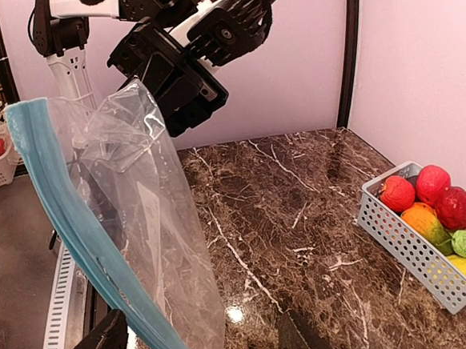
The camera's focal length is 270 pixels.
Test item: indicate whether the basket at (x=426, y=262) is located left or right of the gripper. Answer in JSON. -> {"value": "right"}
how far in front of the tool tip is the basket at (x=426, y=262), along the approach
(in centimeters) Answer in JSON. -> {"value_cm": 17.8}
